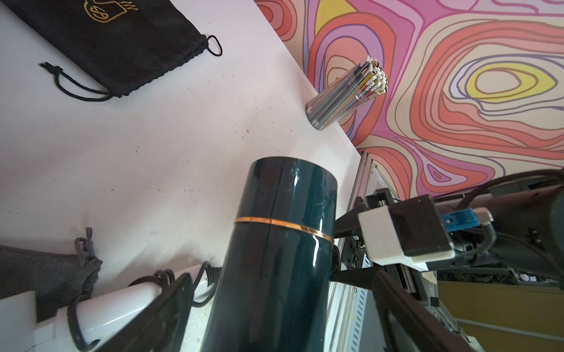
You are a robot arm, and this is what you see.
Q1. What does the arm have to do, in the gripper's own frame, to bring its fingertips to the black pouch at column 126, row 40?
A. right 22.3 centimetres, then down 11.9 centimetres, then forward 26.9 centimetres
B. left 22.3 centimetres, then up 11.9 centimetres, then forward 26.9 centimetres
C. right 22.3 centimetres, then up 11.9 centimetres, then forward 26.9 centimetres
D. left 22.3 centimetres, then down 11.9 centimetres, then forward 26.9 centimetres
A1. B.

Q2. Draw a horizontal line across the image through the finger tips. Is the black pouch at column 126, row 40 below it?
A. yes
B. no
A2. B.

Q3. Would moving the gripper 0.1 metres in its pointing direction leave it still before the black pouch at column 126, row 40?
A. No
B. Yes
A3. B.

